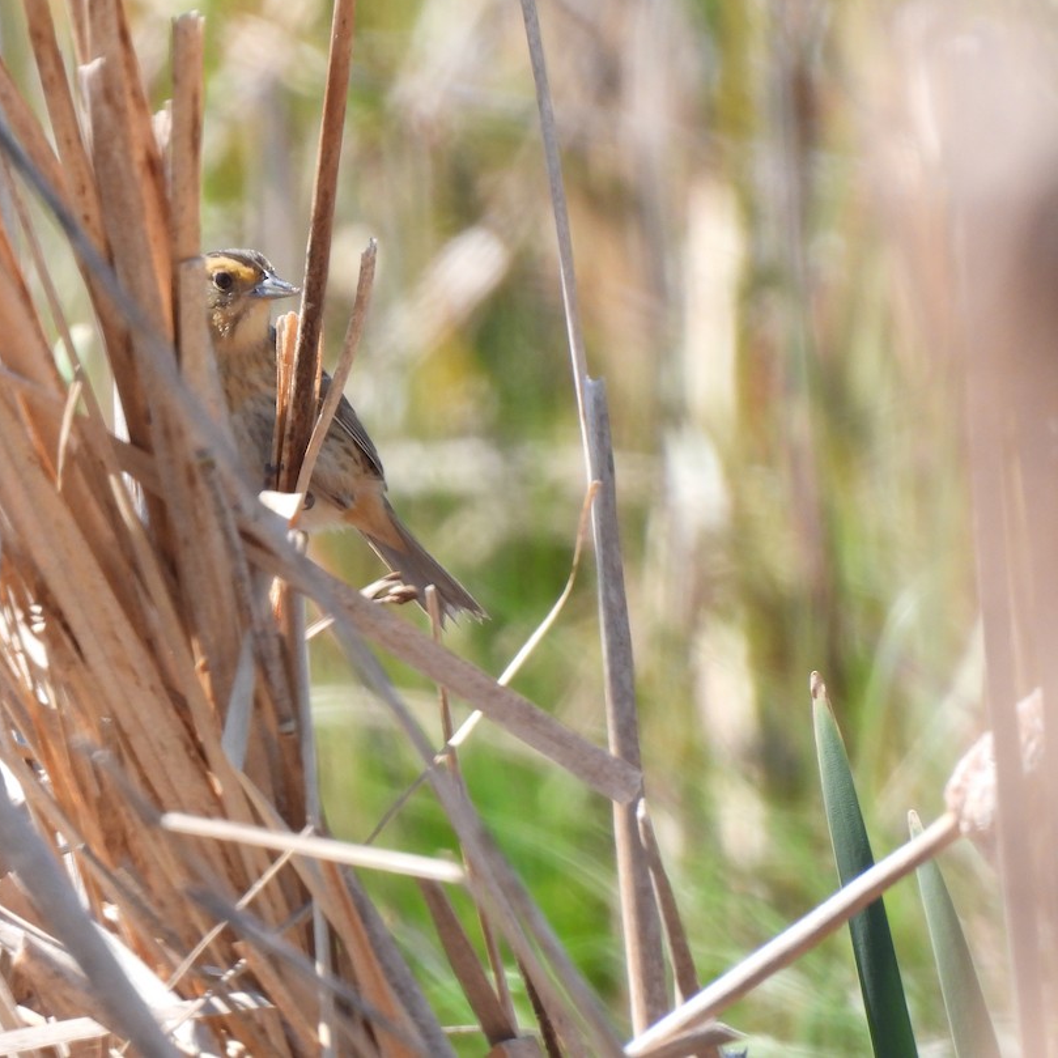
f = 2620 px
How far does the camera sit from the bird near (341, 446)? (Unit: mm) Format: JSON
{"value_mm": 656}
